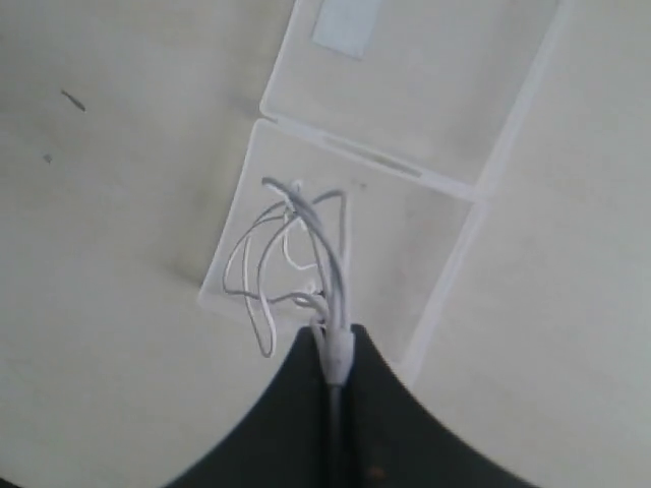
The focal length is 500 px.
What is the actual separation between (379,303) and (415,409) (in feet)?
0.57

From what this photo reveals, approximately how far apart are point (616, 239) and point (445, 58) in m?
0.12

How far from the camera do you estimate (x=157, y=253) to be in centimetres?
25.9

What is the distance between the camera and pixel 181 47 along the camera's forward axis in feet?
0.79

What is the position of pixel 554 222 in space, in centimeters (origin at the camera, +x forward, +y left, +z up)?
(23.9, -10.9, 0.1)

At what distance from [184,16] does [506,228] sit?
0.18 meters

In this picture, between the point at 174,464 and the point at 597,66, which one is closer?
the point at 597,66

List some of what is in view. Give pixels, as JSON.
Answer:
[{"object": "clear case", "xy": [437, 102]}, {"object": "white earphone cable", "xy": [328, 266]}]

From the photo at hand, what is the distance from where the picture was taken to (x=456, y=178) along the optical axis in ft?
0.79

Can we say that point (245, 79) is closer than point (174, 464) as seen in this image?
Yes

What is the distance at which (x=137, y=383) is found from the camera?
27.4 centimetres

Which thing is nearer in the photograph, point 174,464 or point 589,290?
point 589,290

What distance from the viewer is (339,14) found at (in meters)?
0.23

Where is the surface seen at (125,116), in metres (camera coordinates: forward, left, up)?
(0.249, 0.098, 0.053)

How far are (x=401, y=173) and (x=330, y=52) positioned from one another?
6.6 cm

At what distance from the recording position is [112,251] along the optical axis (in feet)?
0.86

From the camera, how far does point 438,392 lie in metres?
0.26

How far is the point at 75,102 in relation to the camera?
249 mm
